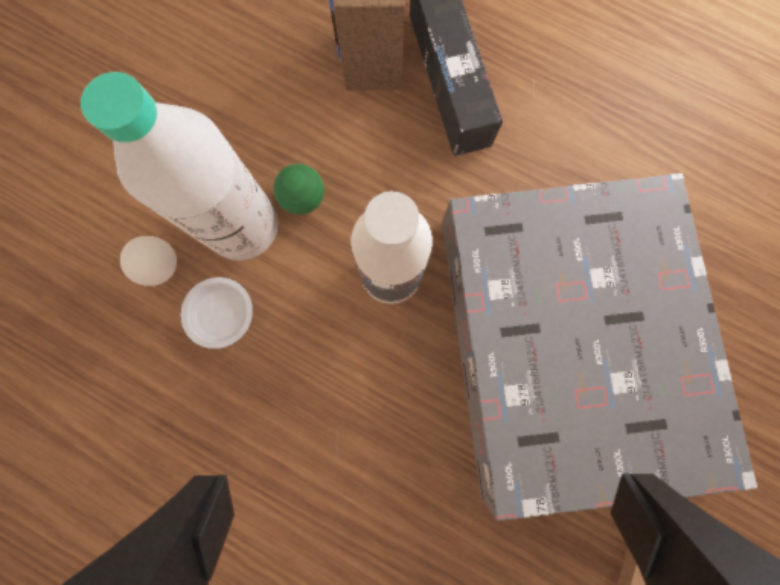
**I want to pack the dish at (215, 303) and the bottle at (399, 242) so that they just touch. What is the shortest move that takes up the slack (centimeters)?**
roughly 9.5 cm

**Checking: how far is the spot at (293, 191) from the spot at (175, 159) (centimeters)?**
roughly 12.4 cm

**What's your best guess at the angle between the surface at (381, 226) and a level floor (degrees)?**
roughly 0 degrees

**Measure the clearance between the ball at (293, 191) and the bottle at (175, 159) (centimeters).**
roughly 0.6 cm

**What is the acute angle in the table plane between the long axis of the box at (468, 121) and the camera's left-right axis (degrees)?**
roughly 75 degrees

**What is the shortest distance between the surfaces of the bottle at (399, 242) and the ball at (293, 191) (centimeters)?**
roughly 5.8 cm

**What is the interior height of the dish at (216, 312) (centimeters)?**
roughly 0.8 cm

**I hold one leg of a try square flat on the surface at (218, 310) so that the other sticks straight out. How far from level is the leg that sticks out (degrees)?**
roughly 90 degrees

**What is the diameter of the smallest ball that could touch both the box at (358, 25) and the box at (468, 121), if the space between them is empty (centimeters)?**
roughly 2.5 cm

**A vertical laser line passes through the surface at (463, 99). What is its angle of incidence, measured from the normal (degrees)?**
roughly 0 degrees

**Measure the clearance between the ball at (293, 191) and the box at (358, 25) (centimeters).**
roughly 9.2 cm

